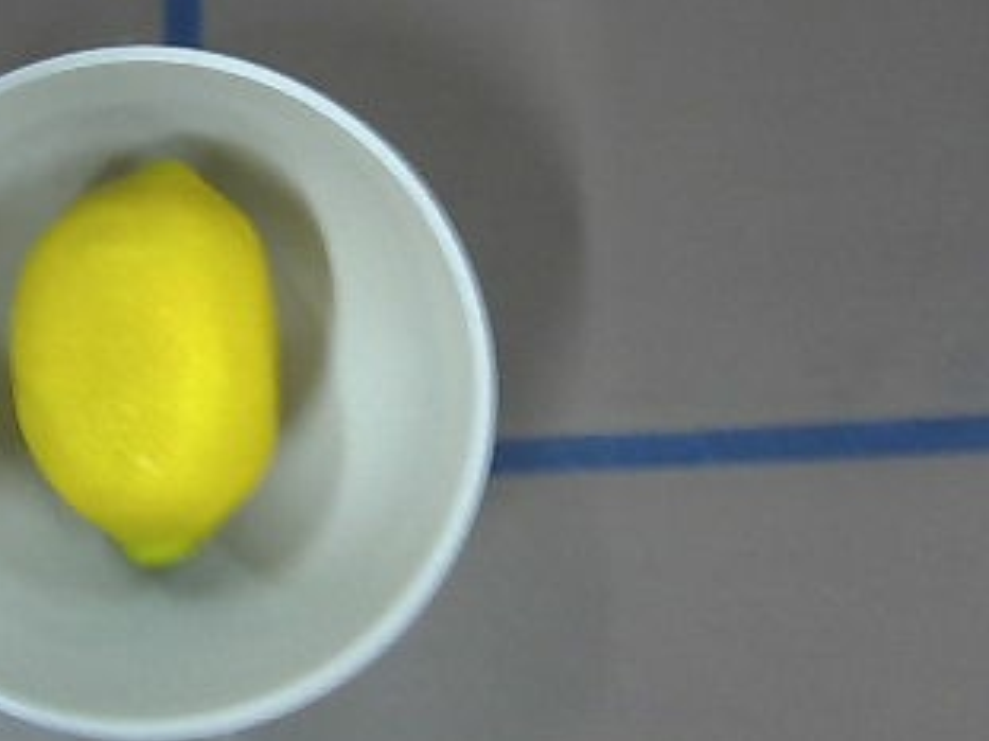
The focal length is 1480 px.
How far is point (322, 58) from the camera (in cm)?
38.0
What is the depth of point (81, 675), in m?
0.35
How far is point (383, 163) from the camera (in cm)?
31.5
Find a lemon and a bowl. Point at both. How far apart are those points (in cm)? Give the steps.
Lemon: at (141, 310), depth ≈ 33.6 cm
Bowl: at (7, 596), depth ≈ 35.9 cm
Gap across the image ≈ 7.8 cm
Depth gap = 35.9 − 33.6 = 2.3 cm
Total distance = √(gap across the image² + depth gap²) = √(7.8² + 2.3²) = 8.1 cm
